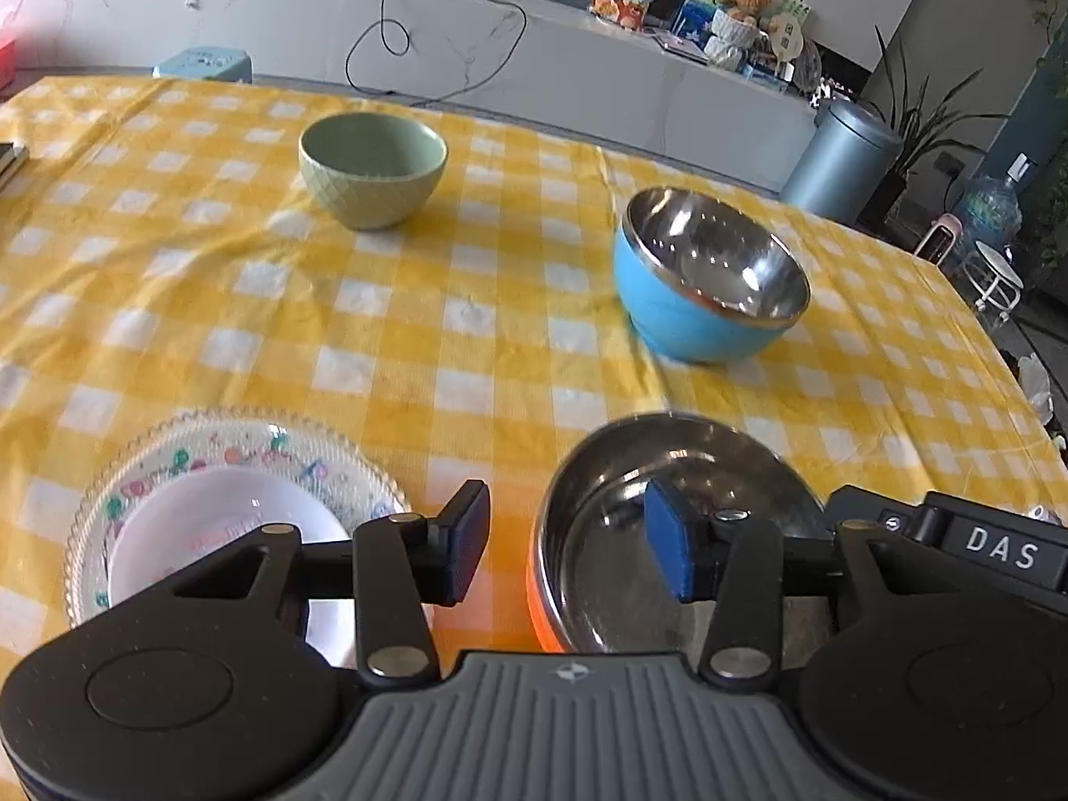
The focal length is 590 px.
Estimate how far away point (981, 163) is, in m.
1.960
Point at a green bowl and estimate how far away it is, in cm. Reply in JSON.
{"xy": [371, 161], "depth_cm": 37.3}
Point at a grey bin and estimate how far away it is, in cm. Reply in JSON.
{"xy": [852, 147], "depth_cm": 140.4}
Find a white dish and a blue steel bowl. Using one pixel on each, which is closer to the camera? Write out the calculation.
White dish: at (206, 510), depth ≈ 18.7 cm
Blue steel bowl: at (674, 292), depth ≈ 30.4 cm
Depths: 18.7 < 30.4
Closer: white dish
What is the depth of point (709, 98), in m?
1.502
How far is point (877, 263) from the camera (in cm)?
61.0
